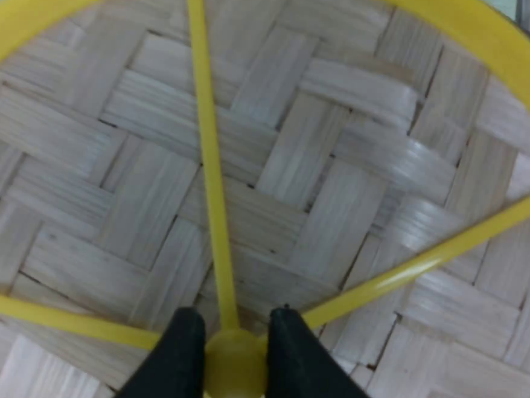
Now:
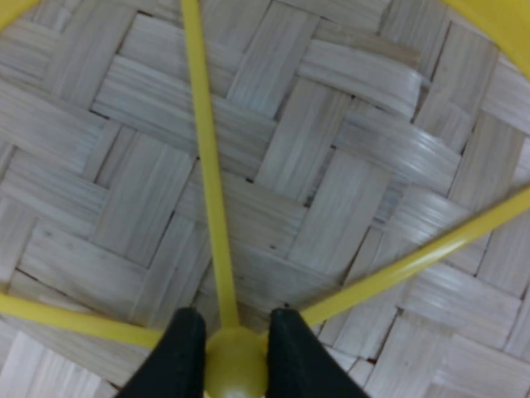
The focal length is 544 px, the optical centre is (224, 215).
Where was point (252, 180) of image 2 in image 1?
[253, 186]
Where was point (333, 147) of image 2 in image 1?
[332, 156]
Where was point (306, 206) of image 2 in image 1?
[306, 212]
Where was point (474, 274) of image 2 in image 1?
[472, 282]
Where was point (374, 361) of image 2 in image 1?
[374, 367]
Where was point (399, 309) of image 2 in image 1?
[398, 315]
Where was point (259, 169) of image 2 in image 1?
[260, 175]
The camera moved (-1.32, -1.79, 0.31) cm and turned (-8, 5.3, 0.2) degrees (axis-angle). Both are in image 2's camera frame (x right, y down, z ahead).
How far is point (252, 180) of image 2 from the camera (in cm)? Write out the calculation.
Same point in image 1: (253, 186)
Lens distortion: small
With the camera's turn undone = (253, 186) rotated by (8, -5.3, -0.2) degrees = (202, 109)
Shift in y = 109 - 180 = -71 px
Pixels from centre = 109 - 215 = -106 px
Depth = (focal length * move down - pixels from centre * move ahead) / shift = (544 * (-1.79) - (-106) * 0.31) / (-71) = (-973.76 - (-32.86)) / (-71) = -940.9 / (-71) = 13.3 cm
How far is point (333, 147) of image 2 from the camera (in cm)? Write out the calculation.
Same point in image 1: (332, 156)
Lens distortion: small
With the camera's turn undone = (332, 156) rotated by (8, -5.3, -0.2) degrees = (282, 79)
Shift in y = 79 - 147 = -68 px
Pixels from centre = 79 - 215 = -136 px
Depth = (focal length * move down - pixels from centre * move ahead) / shift = (544 * (-1.79) - (-136) * 0.31) / (-68) = (-973.76 - (-42.16)) / (-68) = -931.6 / (-68) = 13.7 cm
